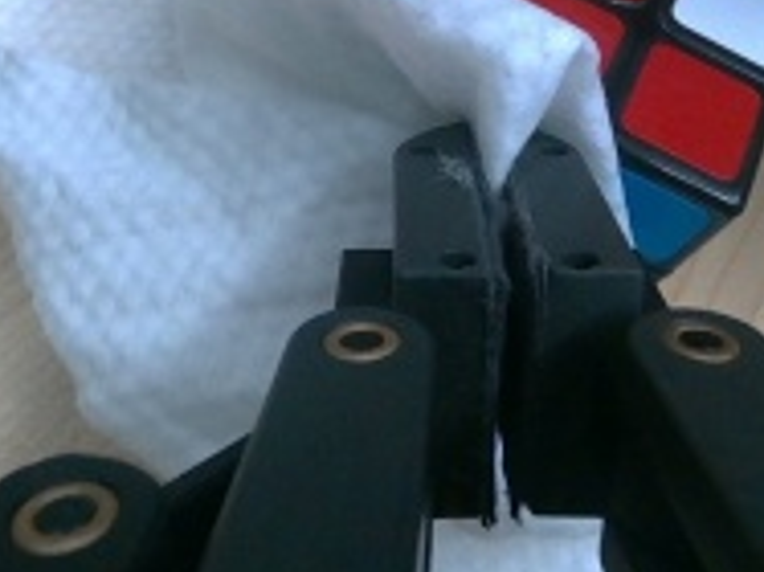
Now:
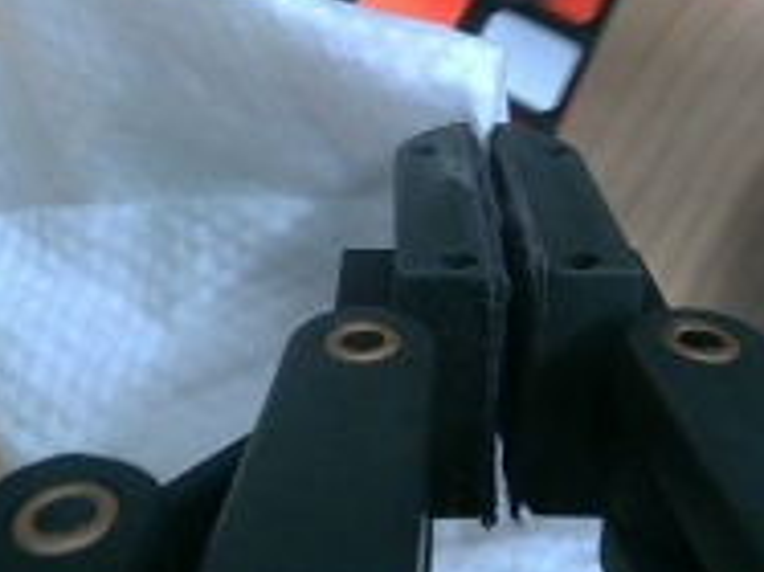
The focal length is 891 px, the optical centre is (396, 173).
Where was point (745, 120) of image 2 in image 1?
out of view
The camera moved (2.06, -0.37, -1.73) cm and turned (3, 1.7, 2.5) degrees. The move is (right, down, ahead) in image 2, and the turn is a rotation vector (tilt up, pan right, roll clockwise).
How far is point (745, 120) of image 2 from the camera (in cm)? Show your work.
Match in image 1: out of view, so can't triangulate
Depth by eye ~ 21.0 cm
